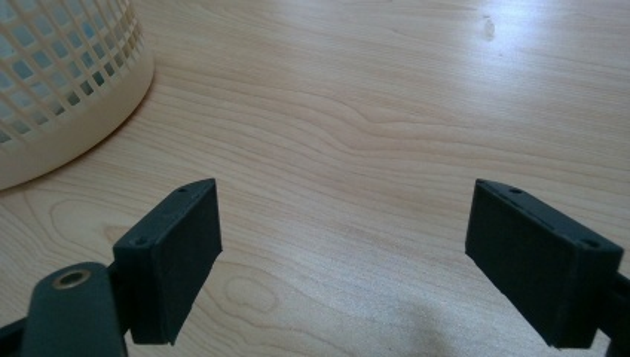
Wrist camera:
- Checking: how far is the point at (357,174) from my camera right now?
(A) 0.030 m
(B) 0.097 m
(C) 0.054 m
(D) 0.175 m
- (D)
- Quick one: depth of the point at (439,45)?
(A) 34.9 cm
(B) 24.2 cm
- (B)
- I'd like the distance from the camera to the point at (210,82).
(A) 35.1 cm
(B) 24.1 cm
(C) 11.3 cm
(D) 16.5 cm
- (B)
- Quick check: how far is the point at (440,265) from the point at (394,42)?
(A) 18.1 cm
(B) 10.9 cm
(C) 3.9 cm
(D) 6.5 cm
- (A)
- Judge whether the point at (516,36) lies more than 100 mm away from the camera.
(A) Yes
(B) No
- (A)
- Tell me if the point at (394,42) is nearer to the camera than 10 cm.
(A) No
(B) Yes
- (A)
